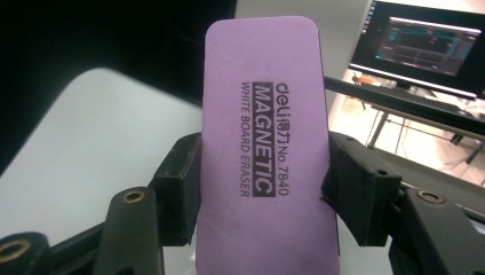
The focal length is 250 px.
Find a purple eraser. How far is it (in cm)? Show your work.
Pixel: (267, 225)
Endpoints: (203, 145), (327, 145)
Apparent span = 327 - 203 = 124 px
Physical span: about 4.5 cm
Depth = focal length * physical span / apparent span = 250 * 4.5 / 124 = 9.1 cm
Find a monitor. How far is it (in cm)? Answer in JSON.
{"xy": [420, 48], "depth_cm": 123.2}
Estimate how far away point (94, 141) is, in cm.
16.4
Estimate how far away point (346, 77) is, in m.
1.48
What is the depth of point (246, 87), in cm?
9.4
